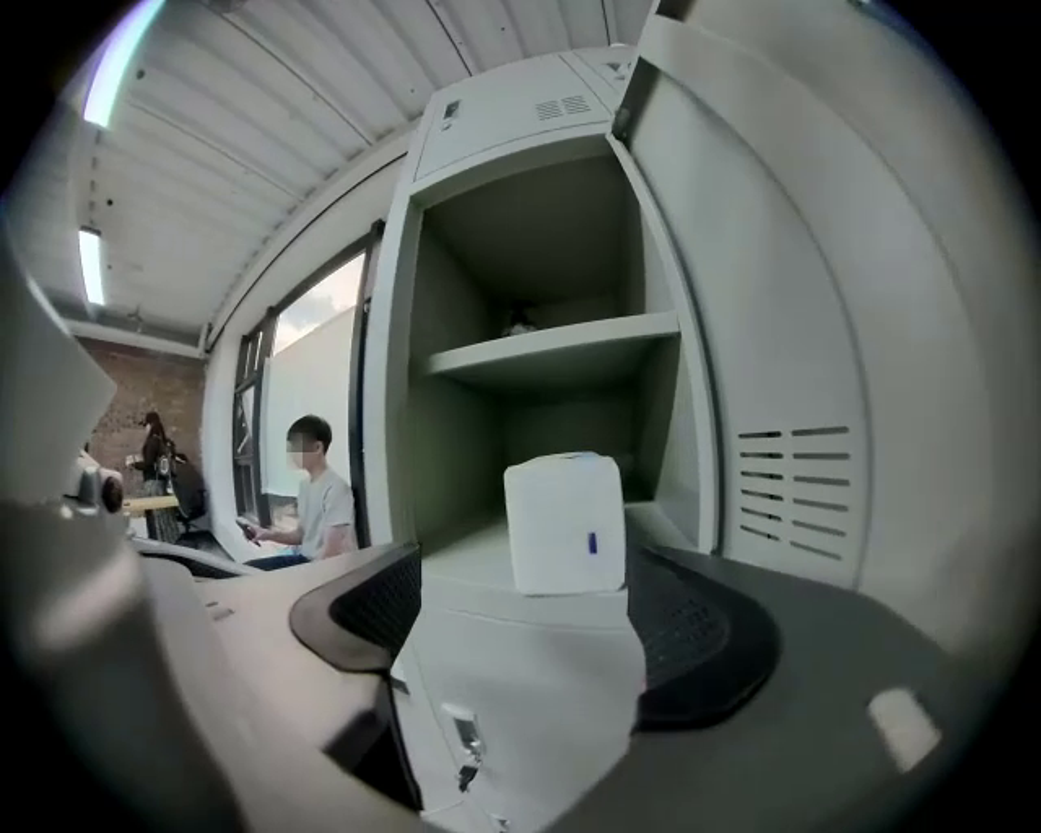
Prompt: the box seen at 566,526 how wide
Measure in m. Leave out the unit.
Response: 0.076

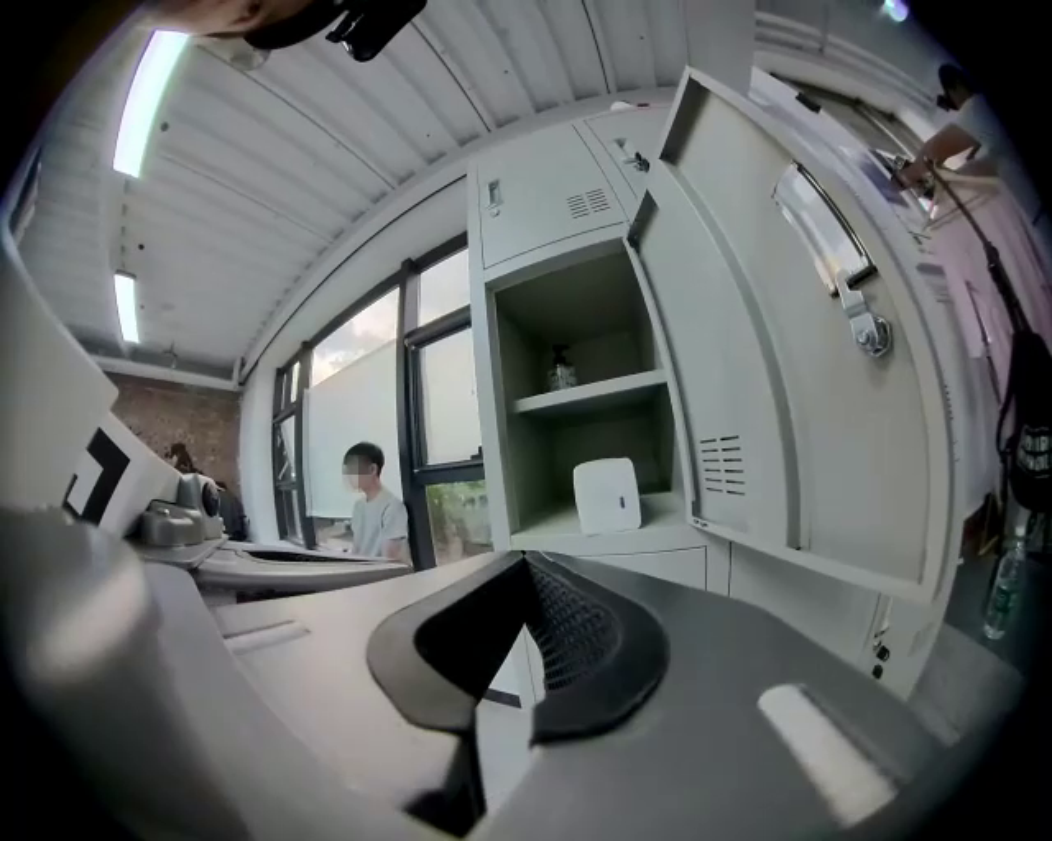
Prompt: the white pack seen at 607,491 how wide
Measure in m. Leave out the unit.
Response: 0.080

